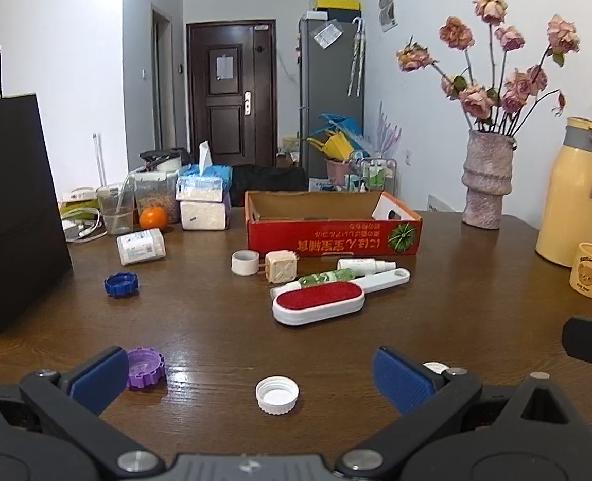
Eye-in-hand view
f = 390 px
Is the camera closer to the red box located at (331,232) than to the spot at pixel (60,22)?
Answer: yes
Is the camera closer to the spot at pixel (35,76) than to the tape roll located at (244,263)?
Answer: no
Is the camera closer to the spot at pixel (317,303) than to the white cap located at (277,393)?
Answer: no
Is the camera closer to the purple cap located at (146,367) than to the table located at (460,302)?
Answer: yes
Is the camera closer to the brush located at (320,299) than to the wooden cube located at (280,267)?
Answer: yes
